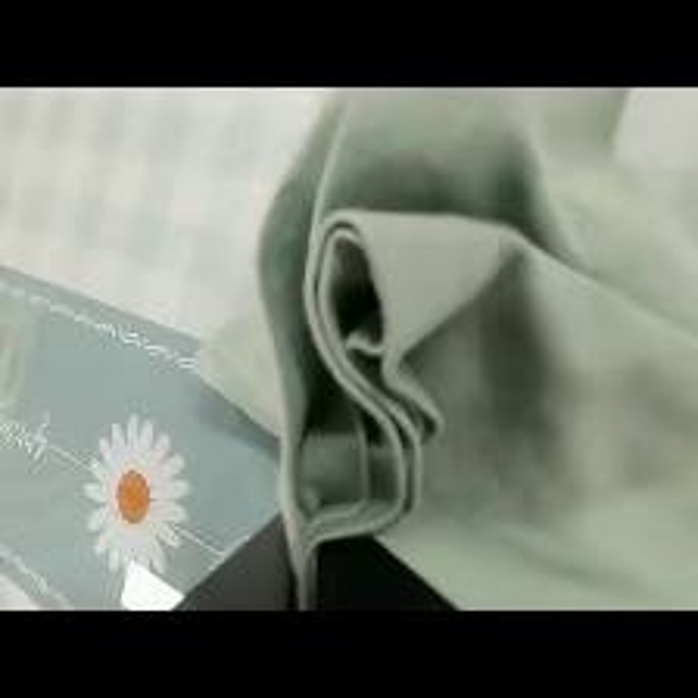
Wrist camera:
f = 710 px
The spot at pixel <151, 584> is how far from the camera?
20.7 in
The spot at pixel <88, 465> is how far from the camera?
22.9 in
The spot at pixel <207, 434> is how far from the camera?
19.7 in
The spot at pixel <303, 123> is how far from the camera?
18.3 in
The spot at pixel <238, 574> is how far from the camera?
5.8 in
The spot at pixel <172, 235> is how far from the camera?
21.3 in
